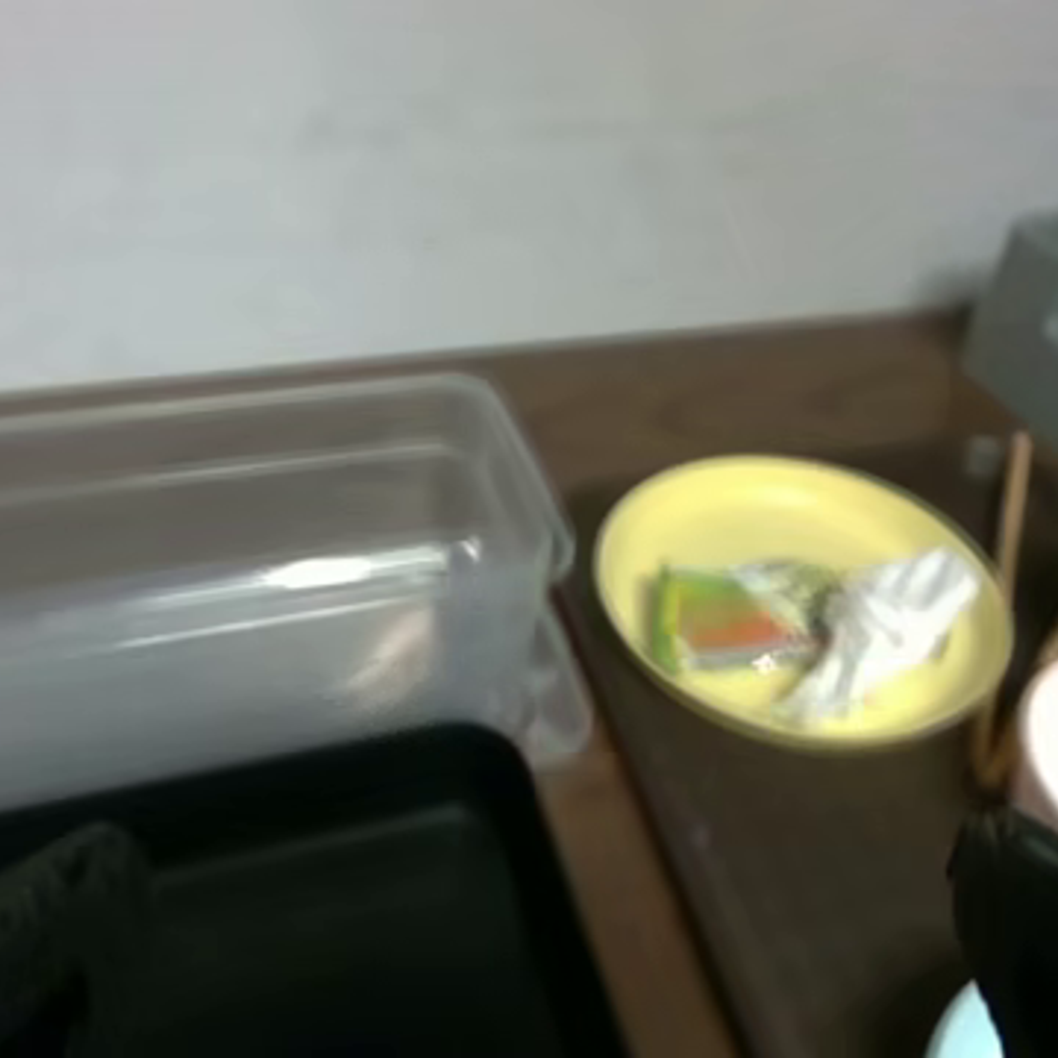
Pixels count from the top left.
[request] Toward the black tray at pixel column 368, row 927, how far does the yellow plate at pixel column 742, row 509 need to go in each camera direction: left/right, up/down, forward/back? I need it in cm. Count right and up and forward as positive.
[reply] -16.3, -14.4, -18.2
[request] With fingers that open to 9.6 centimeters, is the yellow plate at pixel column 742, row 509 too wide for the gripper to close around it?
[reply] yep
